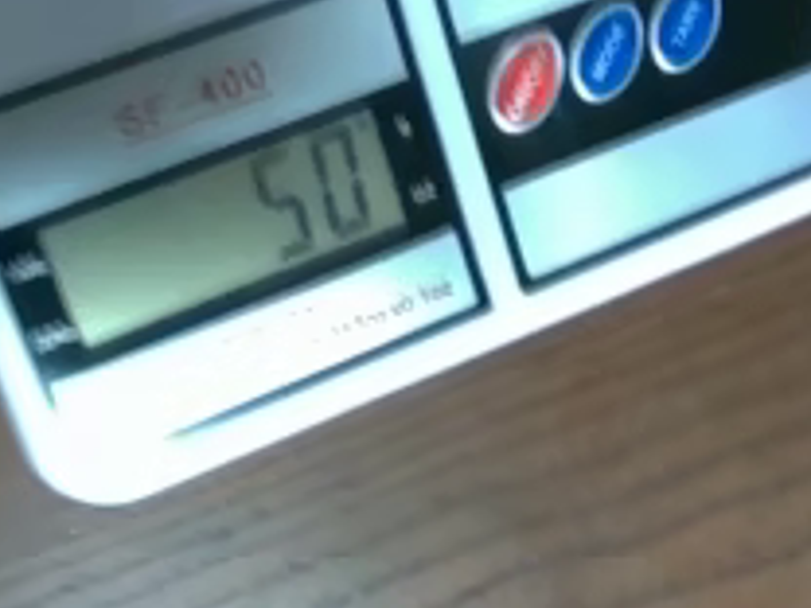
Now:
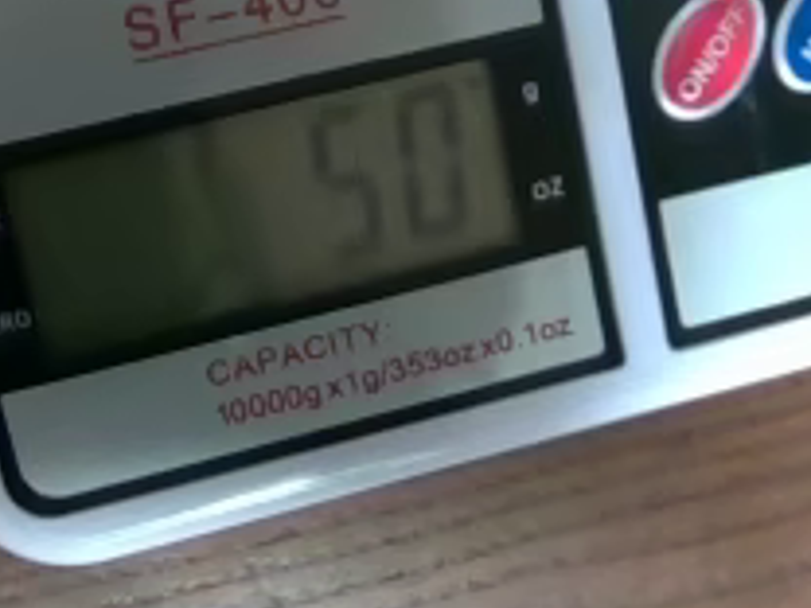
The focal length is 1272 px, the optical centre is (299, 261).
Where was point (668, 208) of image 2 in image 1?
[510, 195]
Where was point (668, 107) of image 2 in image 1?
[502, 125]
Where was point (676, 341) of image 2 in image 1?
[526, 287]
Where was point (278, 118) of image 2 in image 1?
[231, 167]
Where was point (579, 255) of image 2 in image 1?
[450, 235]
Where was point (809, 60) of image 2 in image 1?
[597, 79]
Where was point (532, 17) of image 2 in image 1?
[399, 75]
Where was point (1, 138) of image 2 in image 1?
[42, 210]
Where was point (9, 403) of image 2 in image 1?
[59, 390]
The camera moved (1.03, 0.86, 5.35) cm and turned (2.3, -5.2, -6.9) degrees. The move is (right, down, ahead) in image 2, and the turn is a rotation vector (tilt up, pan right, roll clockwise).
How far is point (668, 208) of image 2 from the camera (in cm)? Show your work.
Match in image 1: (510, 195)
Lens distortion: small
Without the rotation = (510, 195) rotated by (-2.3, 5.2, 6.9) degrees = (634, 279)
Shift in y = 279 - 208 = 71 px
Pixels from centre = 279 - 261 = 18 px
Depth = (focal length * move down - pixels from centre * move ahead) / shift = (1272 * 0.86 - 18 * 5.35) / 71 = (1093.92 - 96.3) / 71 = 997.62 / 71 = 14.1 cm
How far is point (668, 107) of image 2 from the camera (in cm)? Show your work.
Match in image 1: (502, 125)
Lens distortion: small
Without the rotation = (502, 125) rotated by (-2.3, 5.2, 6.9) degrees = (634, 207)
Shift in y = 207 - 107 = 100 px
Pixels from centre = 207 - 261 = -54 px
Depth = (focal length * move down - pixels from centre * move ahead) / shift = (1272 * 0.86 - (-54) * 5.35) / 100 = (1093.92 - (-288.9)) / 100 = 1382.82 / 100 = 13.8 cm
